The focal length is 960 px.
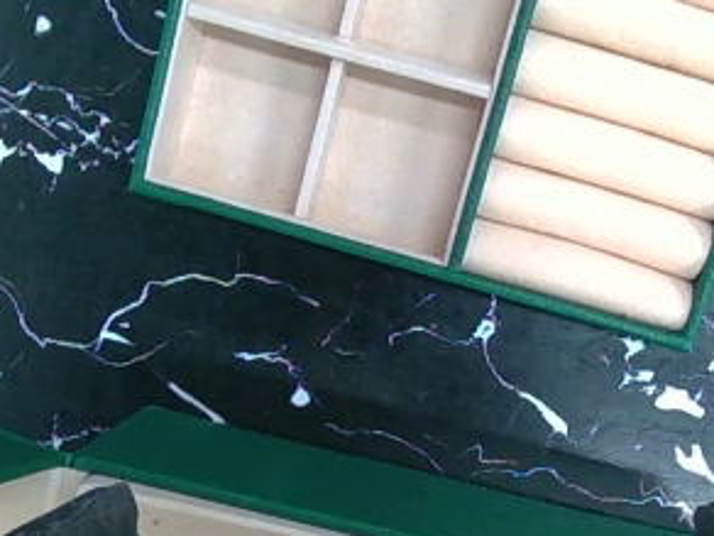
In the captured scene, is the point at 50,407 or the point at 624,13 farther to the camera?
the point at 50,407

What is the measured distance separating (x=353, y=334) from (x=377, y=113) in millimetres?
62

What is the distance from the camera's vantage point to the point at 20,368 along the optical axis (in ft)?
0.956

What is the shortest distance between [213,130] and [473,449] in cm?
11.7

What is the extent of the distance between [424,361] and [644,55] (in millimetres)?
102

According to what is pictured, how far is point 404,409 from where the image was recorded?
28.0 centimetres

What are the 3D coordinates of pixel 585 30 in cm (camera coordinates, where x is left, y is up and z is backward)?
(-5.9, 6.0, -24.9)

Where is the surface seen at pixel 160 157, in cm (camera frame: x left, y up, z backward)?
(5.2, 2.8, -26.3)

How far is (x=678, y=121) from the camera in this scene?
0.247 m

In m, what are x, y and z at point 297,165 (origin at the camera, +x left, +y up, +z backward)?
(0.016, 0.028, -0.273)

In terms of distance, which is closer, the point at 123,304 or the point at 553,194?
the point at 553,194

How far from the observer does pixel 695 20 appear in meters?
0.245

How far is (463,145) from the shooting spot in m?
0.263

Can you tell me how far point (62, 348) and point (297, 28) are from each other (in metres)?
0.116

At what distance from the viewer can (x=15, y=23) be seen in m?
0.284

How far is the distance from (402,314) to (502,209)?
45 mm

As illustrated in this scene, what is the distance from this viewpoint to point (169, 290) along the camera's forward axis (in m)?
0.285

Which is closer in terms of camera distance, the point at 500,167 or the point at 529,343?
the point at 500,167

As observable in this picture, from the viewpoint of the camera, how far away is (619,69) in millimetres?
248

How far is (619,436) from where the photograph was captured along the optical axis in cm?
27.3

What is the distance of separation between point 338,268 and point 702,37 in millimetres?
115
